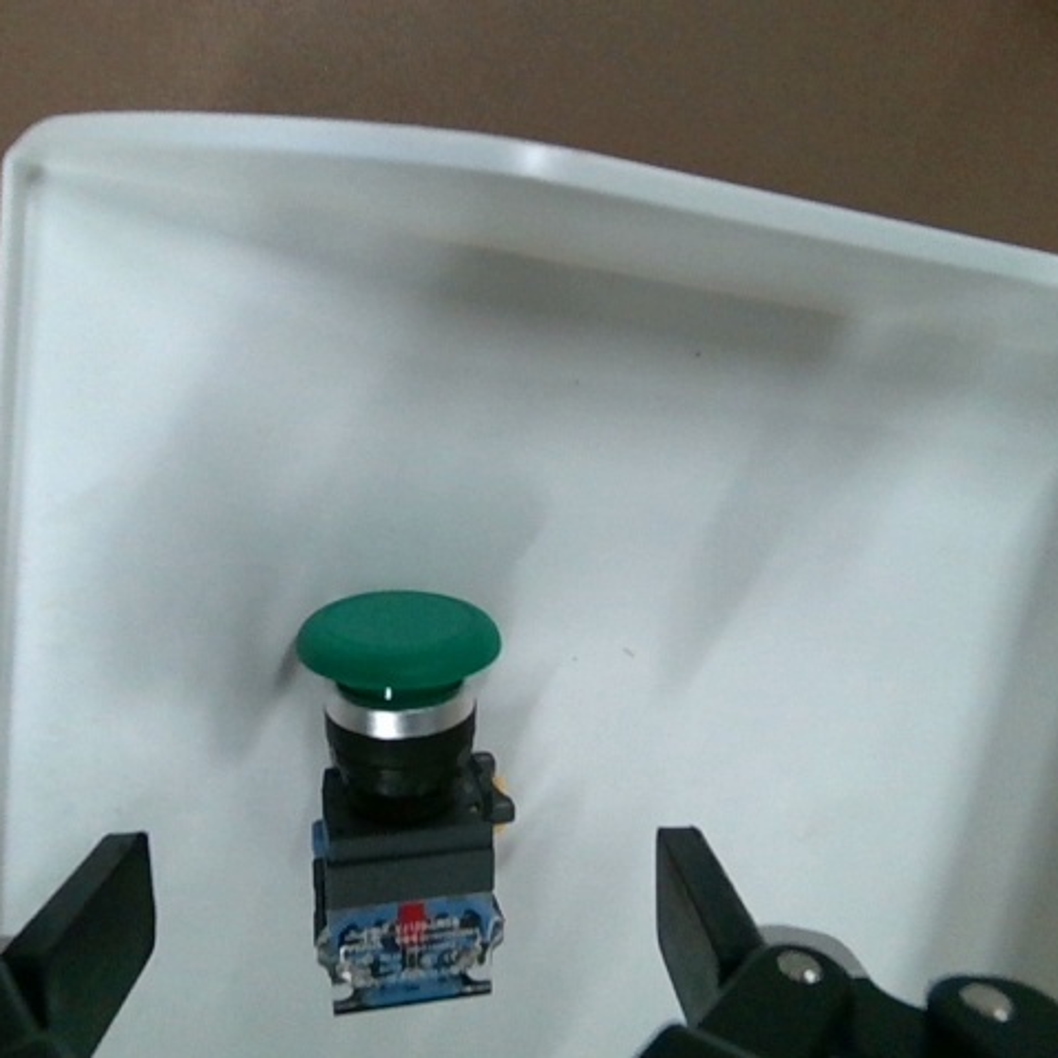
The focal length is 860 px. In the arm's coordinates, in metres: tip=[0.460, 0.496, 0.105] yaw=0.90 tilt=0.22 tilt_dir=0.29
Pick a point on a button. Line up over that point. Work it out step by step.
Button: at (398, 796)
Spot straight below the gripper: (404, 844)
Gap right in the picture ≈ 0.000 m
Gap up in the picture ≈ 0.010 m
Picture right, in the arm's axes = (cos(yaw), sin(yaw)) = (cos(0.90), sin(0.90)) = (0.622, 0.783)
Picture up, in the arm's axes = (-sin(yaw), cos(yaw)) = (-0.783, 0.622)
Move = gap right · picture right + gap up · picture up = 0.000 · (0.622, 0.783) + 0.010 · (-0.783, 0.622) = (-0.008, 0.006) m
New position = tip + move = (0.460, 0.496) + (-0.008, 0.006) = (0.452, 0.502) m
Length of the move = √((-0.008)² + 0.006²) = 0.010 m
Lined up before the move (within 0.02 m)? 0.010 < 0.02, so yes
